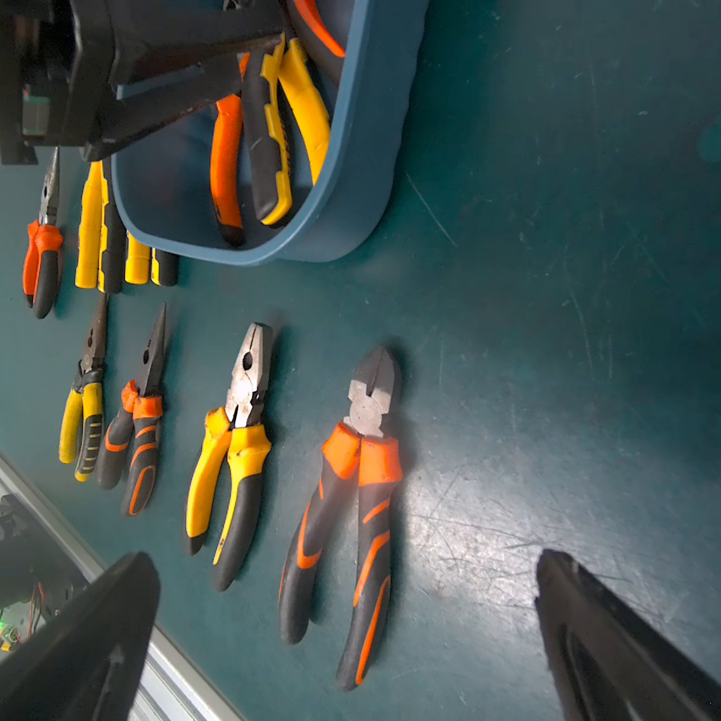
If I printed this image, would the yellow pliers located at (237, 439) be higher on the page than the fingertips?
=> yes
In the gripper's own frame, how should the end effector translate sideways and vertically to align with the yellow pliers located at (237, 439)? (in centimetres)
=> left 6.1 centimetres; down 6.6 centimetres
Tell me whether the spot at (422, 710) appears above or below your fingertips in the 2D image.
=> below
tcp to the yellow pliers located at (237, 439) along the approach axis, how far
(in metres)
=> around 0.134 metres
